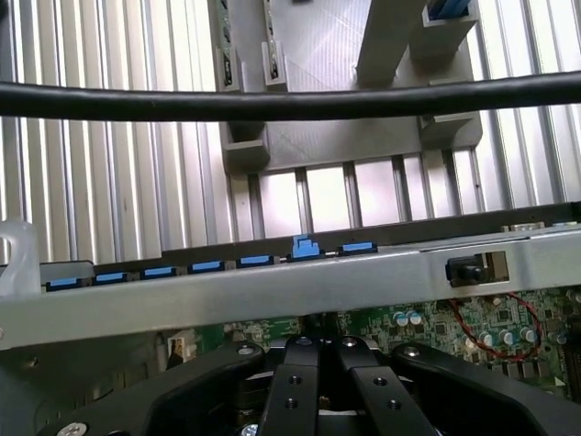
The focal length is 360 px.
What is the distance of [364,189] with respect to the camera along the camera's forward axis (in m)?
0.293

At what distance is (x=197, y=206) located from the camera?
0.982 feet

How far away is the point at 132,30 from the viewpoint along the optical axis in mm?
318

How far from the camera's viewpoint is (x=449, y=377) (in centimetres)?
9.3

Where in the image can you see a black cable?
[291,100]

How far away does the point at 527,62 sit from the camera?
0.293 meters

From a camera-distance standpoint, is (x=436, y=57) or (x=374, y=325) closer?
(x=374, y=325)

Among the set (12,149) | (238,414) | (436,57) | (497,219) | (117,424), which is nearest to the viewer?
(117,424)

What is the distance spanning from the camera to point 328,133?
0.959 feet

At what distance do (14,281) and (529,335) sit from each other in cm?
30.4

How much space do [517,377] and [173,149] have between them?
0.312 m

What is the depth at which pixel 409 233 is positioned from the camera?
0.268m

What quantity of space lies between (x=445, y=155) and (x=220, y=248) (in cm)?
19.5

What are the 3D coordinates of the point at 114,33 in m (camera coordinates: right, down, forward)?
(-0.156, -0.164, 0.319)

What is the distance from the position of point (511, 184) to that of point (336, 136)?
0.144 metres

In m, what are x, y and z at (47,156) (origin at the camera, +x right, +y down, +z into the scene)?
(-0.210, -0.053, 0.310)

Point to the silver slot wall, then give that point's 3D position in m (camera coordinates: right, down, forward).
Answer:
(272, 296), at (-0.006, 0.026, 0.120)

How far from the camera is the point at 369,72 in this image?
282mm

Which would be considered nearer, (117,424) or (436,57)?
(117,424)
